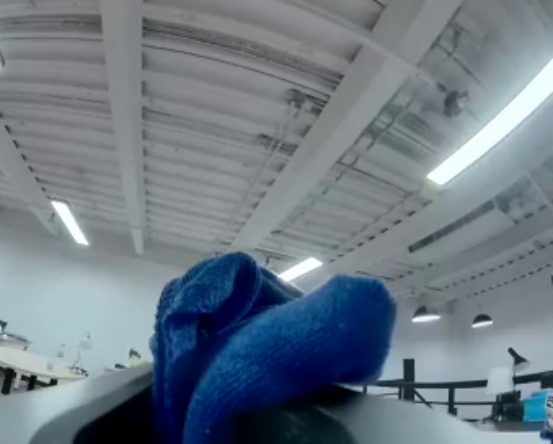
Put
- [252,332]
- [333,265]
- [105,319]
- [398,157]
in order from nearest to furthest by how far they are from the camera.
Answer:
[252,332] → [398,157] → [105,319] → [333,265]

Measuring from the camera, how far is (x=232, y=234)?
371.2 cm

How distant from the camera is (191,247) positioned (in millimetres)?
4070

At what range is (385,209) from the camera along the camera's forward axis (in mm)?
3134

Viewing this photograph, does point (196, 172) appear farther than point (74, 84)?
Yes

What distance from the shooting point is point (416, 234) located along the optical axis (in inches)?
119.81

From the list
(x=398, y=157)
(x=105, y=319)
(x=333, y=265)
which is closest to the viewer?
(x=398, y=157)

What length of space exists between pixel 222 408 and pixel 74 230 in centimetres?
352.7

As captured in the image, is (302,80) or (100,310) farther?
(100,310)

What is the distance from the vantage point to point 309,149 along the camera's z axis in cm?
205.3

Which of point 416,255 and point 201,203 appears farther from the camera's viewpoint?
point 416,255

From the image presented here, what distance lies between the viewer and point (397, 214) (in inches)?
126.32

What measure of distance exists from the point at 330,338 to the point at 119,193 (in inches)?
134.10

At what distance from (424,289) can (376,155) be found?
10.786ft

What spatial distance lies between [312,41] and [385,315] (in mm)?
1855

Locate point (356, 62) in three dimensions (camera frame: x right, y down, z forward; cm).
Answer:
(58.1, -104.2, 154.7)

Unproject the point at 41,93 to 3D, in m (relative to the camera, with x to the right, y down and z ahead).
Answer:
(-2.012, -1.249, 1.422)

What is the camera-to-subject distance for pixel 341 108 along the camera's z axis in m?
1.679

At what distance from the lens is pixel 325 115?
1.877 metres

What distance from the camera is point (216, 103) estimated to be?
6.010ft

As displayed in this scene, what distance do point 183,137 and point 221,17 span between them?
3.659 feet

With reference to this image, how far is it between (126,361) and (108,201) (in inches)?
96.53

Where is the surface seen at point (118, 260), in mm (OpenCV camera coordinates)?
(-2571, 635, 3438)
